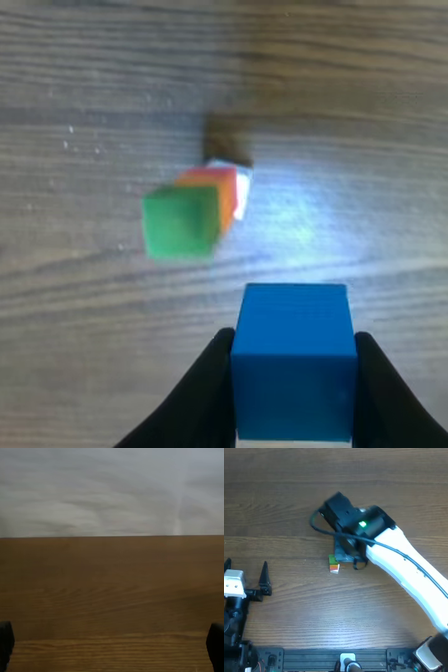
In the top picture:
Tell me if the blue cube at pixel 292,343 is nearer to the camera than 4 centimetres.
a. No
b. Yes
a
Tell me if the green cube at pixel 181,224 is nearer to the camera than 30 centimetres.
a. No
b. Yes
b
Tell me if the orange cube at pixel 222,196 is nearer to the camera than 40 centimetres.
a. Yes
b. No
a
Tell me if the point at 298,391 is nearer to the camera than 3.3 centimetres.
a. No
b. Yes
a
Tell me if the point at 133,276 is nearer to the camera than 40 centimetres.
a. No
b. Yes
b
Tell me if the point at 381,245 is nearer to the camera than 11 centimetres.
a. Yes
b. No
b
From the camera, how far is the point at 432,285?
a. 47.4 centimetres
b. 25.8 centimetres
b
